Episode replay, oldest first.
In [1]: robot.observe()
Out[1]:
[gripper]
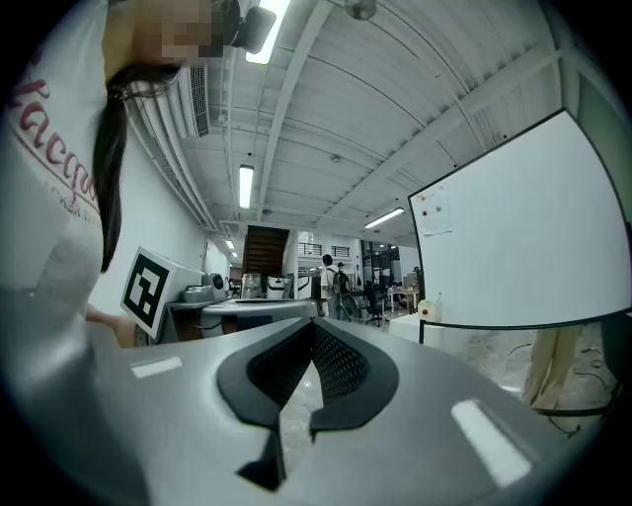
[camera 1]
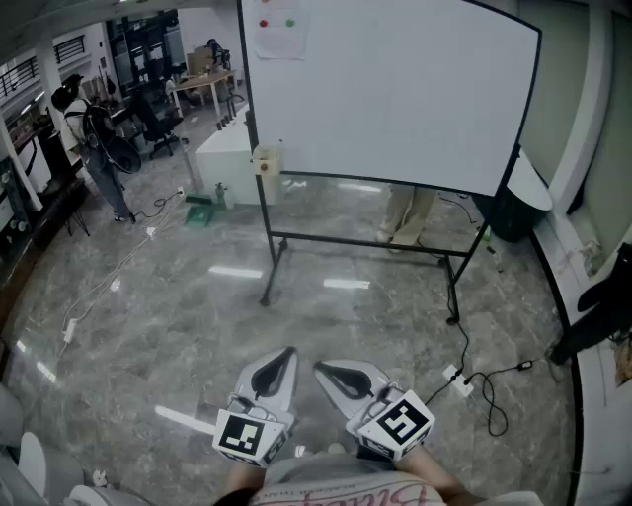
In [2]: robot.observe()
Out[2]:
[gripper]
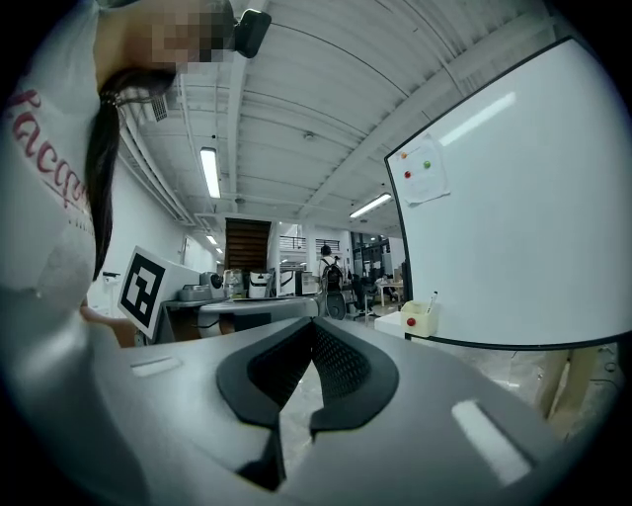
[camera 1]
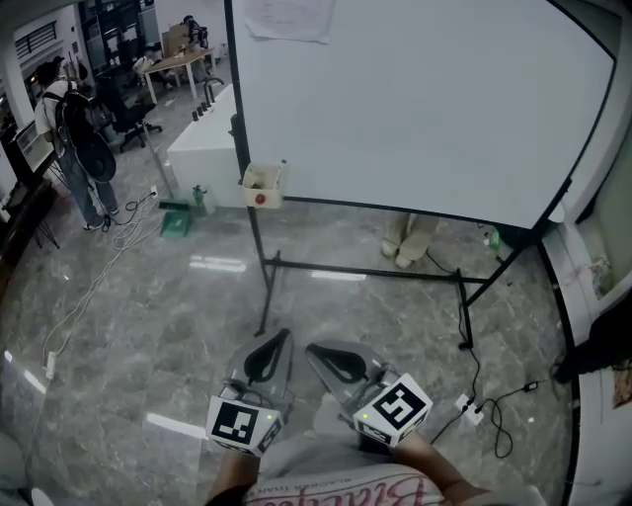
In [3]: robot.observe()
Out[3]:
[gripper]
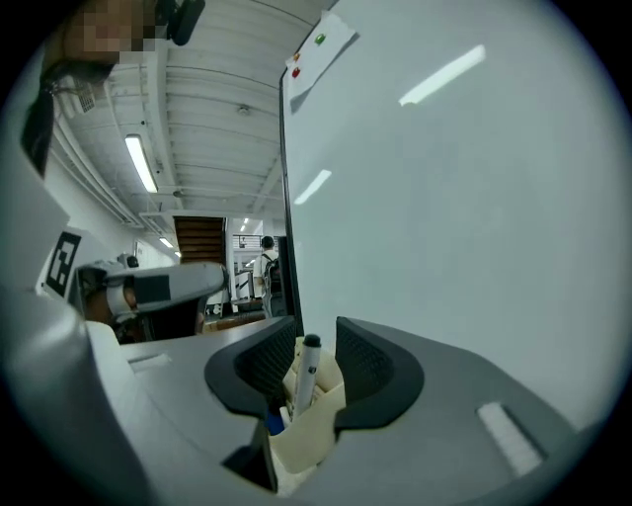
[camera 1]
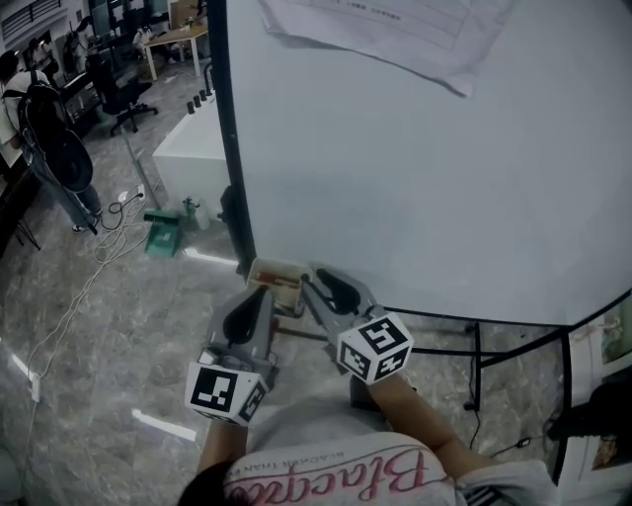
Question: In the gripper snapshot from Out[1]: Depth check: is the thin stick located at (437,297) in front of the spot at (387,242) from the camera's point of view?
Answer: yes

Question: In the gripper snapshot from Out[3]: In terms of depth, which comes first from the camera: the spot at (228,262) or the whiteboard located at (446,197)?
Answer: the whiteboard located at (446,197)

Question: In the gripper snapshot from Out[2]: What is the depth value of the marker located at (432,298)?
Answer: 0.43 m

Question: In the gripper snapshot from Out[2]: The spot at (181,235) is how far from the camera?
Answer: 3.17 m

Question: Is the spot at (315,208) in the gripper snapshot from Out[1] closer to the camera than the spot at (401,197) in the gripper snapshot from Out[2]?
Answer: no

